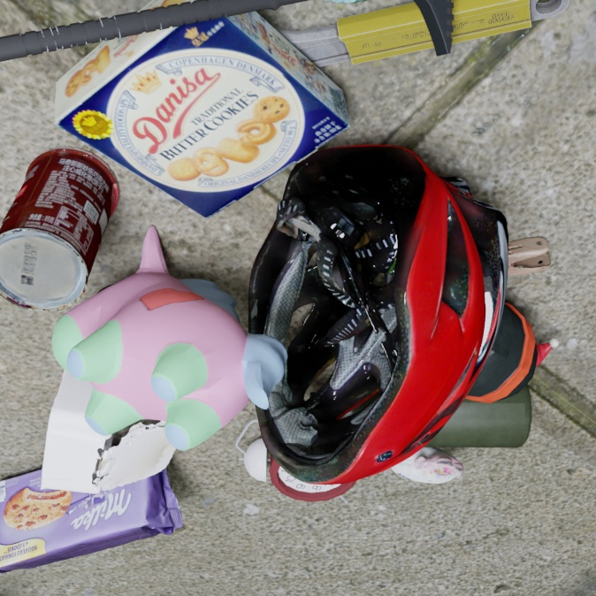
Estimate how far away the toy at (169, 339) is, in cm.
61.3
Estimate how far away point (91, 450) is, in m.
0.700
